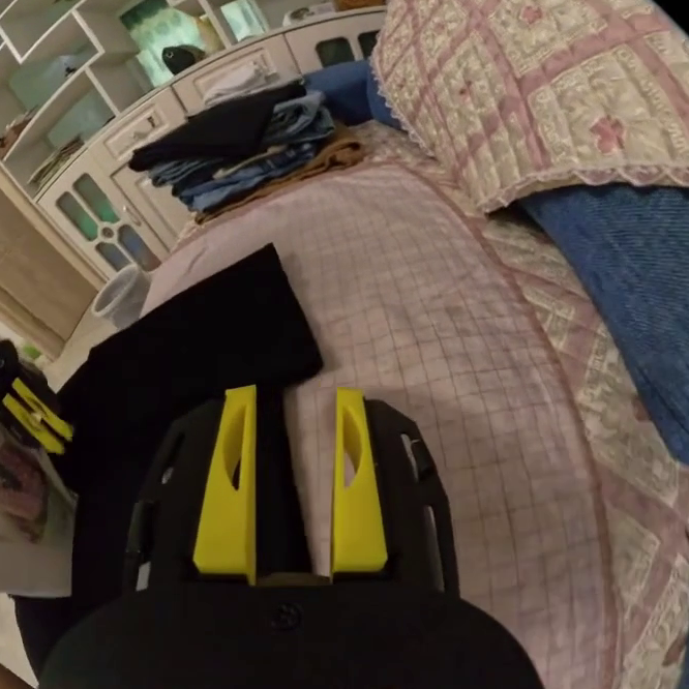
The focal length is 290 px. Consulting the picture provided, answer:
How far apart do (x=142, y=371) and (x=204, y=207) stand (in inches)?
20.06

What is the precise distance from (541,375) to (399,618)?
0.239m

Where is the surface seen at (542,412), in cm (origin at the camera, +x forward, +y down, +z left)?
(19.9, 4.6, -15.7)

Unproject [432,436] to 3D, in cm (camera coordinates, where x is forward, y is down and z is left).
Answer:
(20.6, 6.5, -6.7)

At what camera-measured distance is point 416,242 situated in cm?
35.5

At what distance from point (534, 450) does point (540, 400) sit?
4.2cm

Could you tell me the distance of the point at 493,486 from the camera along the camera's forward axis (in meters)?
0.174

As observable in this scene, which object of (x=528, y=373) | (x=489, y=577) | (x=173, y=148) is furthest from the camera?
(x=173, y=148)

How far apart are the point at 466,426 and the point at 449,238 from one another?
0.243m

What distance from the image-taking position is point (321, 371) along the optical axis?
262mm

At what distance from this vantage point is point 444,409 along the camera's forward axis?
0.218 metres

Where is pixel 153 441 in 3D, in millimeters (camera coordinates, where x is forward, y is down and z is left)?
(248, 95, 197)

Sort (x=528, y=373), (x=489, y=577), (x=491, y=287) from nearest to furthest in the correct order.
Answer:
(x=489, y=577), (x=528, y=373), (x=491, y=287)

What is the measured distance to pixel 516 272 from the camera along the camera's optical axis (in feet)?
0.967

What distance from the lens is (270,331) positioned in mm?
291

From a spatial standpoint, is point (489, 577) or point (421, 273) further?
point (421, 273)

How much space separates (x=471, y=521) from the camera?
0.535ft

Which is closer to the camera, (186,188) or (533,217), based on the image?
(533,217)

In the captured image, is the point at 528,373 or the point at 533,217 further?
the point at 533,217

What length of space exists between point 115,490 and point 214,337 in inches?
8.18

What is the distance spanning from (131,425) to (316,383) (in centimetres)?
21.8

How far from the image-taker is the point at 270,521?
0.587ft

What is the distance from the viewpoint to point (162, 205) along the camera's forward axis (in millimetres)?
1407
